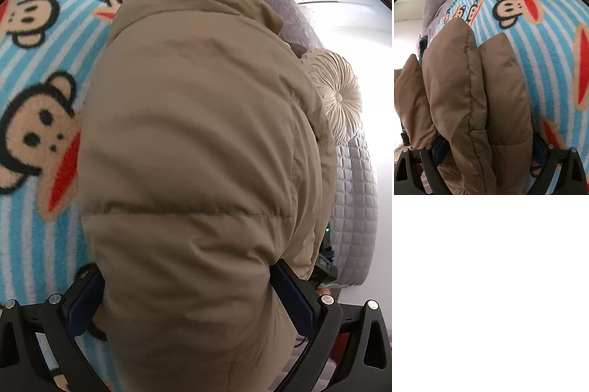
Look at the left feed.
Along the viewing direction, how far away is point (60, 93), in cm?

8.0 cm

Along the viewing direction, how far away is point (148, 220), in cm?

7.2 cm

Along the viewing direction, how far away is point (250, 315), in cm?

8.2 cm

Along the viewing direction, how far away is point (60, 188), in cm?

8.7 cm

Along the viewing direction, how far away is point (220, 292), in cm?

7.3 cm

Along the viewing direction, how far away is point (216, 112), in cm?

7.2 cm

